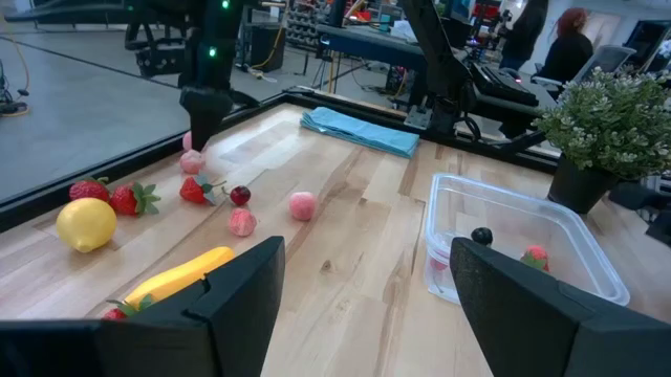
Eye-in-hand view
the spot at pixel (379, 352) depth estimate (mm): 268
depth to the spot at pixel (514, 126) (mm): 943
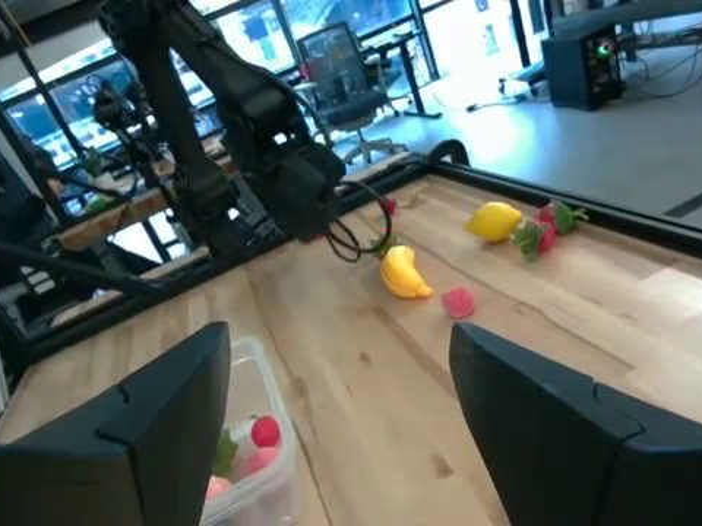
the spot at pixel (205, 431) depth estimate (mm): 82
depth to the spot at pixel (27, 114) (mm): 2320
